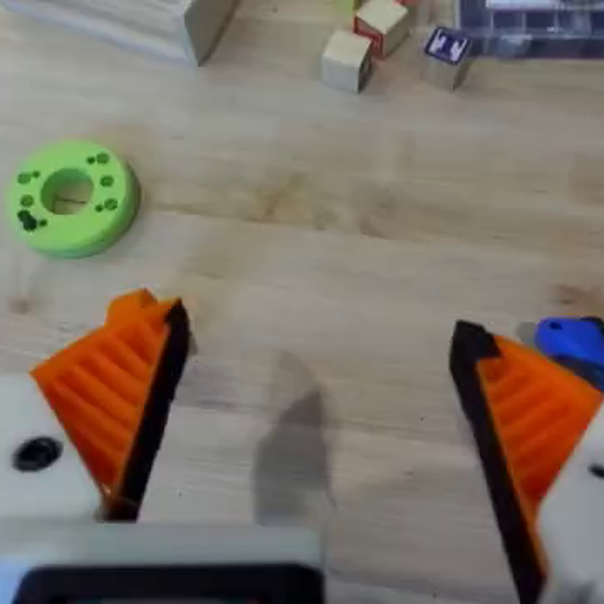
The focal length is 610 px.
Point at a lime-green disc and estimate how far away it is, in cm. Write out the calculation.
Position in the image: (67, 235)
Edges: (28, 242), (113, 157)
Size in pixels = sqrt((113 - 28)**2 + (242 - 157)**2) = 120 px
Actual size ~ 8.4 cm
Depth = focal length * actual size / size in pixels = 610 * 8.4 / 120 = 42.7 cm
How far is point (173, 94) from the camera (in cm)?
48.1
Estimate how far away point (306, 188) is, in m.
0.450
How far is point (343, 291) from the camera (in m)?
0.424
